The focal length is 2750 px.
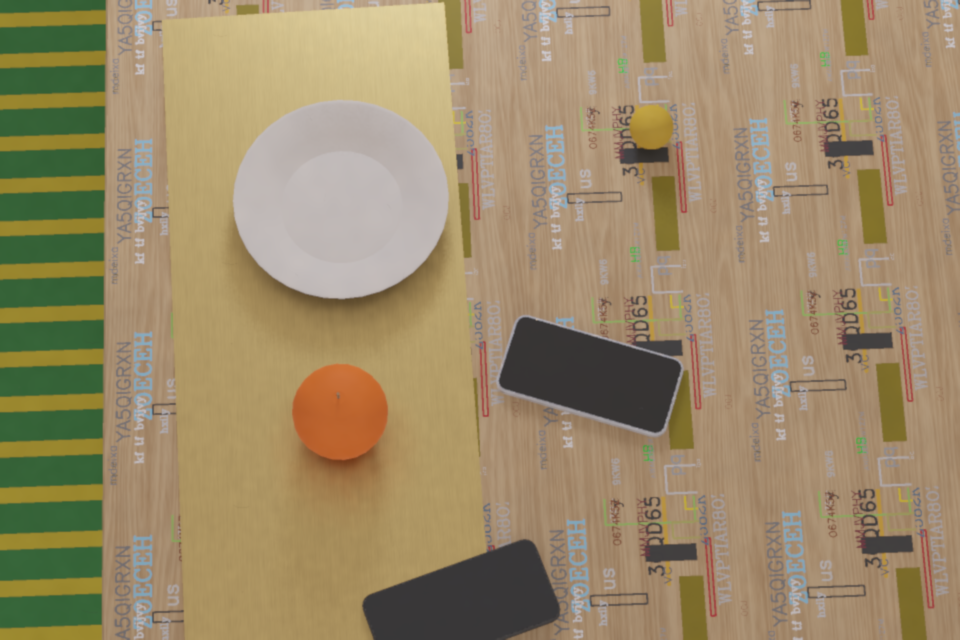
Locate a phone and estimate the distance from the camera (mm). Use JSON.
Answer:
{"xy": [590, 376], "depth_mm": 2399}

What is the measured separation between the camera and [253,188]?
2447mm

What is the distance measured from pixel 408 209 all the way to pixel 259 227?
0.439ft

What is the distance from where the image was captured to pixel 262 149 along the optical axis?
2.456m

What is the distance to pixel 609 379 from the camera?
2.398 meters

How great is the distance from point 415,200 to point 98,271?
0.986 meters

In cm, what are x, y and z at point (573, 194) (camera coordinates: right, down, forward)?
(8.4, -11.3, 246.8)

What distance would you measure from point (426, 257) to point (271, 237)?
0.461 feet

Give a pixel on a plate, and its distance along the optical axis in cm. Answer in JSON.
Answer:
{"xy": [340, 199], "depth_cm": 245.8}

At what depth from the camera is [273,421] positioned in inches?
94.04

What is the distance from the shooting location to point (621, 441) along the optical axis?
2.387 m

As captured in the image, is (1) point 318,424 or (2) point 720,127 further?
(2) point 720,127

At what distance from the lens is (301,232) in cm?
244.6

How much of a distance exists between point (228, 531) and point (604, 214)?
44.1cm

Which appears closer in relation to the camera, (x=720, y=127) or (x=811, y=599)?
(x=811, y=599)

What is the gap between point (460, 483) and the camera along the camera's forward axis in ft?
7.778

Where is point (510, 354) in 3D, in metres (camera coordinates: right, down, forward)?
(0.027, 0.030, 2.405)

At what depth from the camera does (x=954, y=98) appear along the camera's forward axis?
250.5 centimetres
